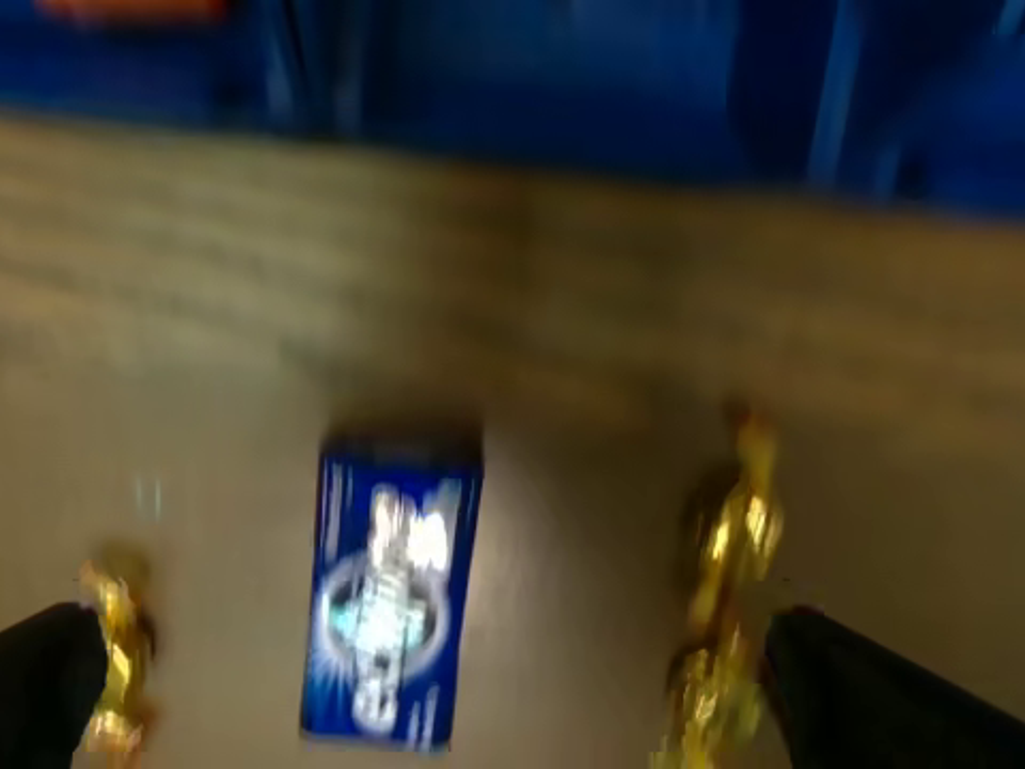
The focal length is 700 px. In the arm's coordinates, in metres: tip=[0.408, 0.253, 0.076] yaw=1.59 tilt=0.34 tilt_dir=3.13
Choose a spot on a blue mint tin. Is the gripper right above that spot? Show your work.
Blue mint tin: at (398, 481)
Going straight down, the gripper lands at: (446, 479)
Offset right in the picture ≈ -0.011 m
Offset up in the picture ≈ -0.001 m
Picture right, in the arm's axes = (cos(yaw), sin(yaw)) = (cos(1.59), sin(1.59)) = (-0.019, 1.000)
Picture up, in the arm's axes = (-sin(yaw), cos(yaw)) = (-1.000, -0.019)
Move = offset right · picture right + offset up · picture up = -0.011 · (-0.019, 1.000) + (-0.001) · (-1.000, -0.019) = (0.001, -0.011) m
Goal = tip + move = (0.408, 0.253) + (0.001, -0.011) = (0.409, 0.242) m
Distance to move = √(0.001² + (-0.011)²) = 0.011 m
Lined up (within 0.02 m)? 0.011 < 0.02, so yes
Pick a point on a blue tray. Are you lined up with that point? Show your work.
Blue tray: at (208, 73)
Going straight down, the gripper lands at: (446, 479)
Offset right in the picture ≈ -0.051 m
Offset up in the picture ≈ 0.087 m
Picture right, in the arm's axes = (cos(yaw), sin(yaw)) = (cos(1.59), sin(1.59)) = (-0.019, 1.000)
Picture up, in the arm's axes = (-sin(yaw), cos(yaw)) = (-1.000, -0.019)
Move = offset right · picture right + offset up · picture up = -0.051 · (-0.019, 1.000) + 0.087 · (-1.000, -0.019) = (-0.086, -0.053) m
Goal = tip + move = (0.408, 0.253) + (-0.086, -0.053) = (0.322, 0.200) m
Distance to move = √((-0.086)² + (-0.053)²) = 0.101 m
Lined up (within 0.02 m)? 0.101 ≥ 0.02, so no
